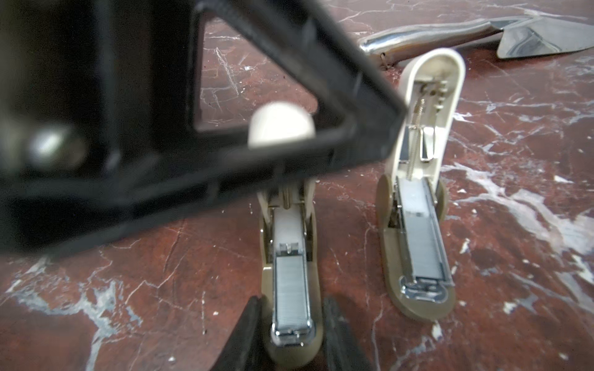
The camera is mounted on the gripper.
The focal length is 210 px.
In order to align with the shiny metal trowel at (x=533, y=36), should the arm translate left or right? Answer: Right
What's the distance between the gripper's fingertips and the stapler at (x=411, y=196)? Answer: 8.0cm
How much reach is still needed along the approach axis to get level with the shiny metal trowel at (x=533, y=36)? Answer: 18.4cm
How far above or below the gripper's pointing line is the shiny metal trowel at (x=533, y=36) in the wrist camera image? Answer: 11.9cm up
